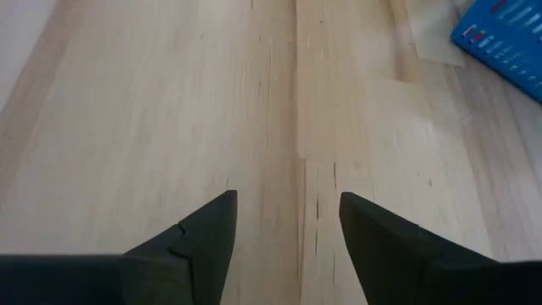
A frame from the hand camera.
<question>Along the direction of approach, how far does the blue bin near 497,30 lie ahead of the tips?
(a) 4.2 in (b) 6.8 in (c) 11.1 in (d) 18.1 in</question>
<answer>a</answer>
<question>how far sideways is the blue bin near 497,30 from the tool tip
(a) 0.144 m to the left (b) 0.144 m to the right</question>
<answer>b</answer>
